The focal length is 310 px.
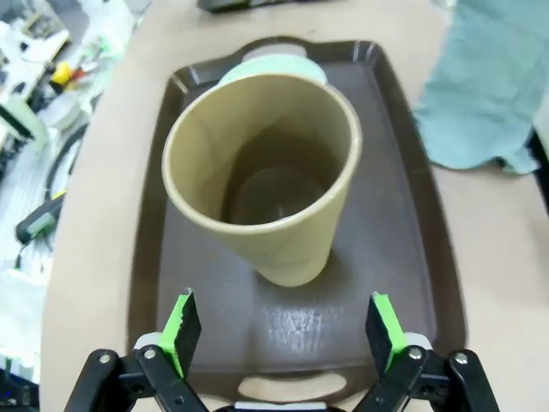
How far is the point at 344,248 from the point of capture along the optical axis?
268 mm

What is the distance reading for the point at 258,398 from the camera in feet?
0.74

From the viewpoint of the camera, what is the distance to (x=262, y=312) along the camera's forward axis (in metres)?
0.26

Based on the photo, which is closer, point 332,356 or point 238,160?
point 238,160

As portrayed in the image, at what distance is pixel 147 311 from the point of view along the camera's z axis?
0.26 m

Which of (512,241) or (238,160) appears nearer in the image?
(238,160)

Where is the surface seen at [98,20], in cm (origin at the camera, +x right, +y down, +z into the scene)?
(-50.4, -53.9, 64.2)

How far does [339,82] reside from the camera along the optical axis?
0.35 meters

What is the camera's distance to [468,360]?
8.1 centimetres

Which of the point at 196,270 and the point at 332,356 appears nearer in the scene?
the point at 332,356

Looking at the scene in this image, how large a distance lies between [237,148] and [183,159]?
0.05 m

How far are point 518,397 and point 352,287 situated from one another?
19.8cm

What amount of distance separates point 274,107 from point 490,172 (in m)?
0.25

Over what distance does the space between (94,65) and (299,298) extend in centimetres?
89.5

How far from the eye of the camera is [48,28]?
2095 mm

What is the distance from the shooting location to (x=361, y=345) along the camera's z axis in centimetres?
23.2

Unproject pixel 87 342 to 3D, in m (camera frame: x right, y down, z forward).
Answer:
(-0.205, 0.137, 0.268)

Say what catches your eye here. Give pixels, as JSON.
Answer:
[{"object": "brown cup", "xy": [267, 184]}]
